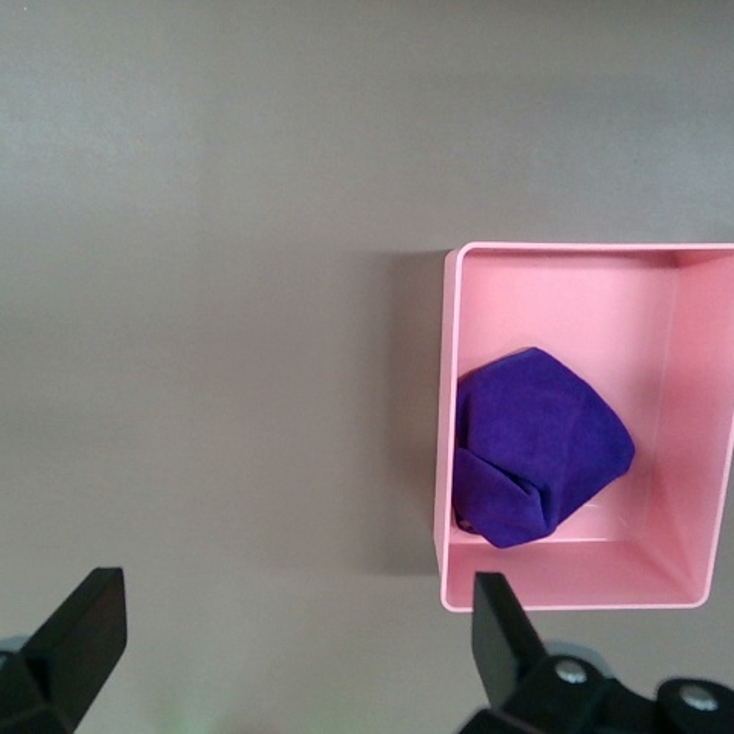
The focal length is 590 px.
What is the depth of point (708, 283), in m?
0.524
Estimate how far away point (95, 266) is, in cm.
54.5
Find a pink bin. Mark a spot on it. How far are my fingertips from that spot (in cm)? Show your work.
Where the fingertips would meet: at (305, 584), depth ≈ 16.4 cm
Pink bin: at (652, 321), depth ≈ 57.1 cm
Ahead = object depth − fingertip depth = 57.1 − 16.4 = 40.7 cm
Right of the fingertips ≈ 30.9 cm
Down from the fingertips ≈ -10.6 cm
Straight-line distance = √(ahead² + right² + down²) = √(40.7² + 30.9² + (-10.6)²) = 52.2 cm
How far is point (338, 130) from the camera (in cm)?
52.2
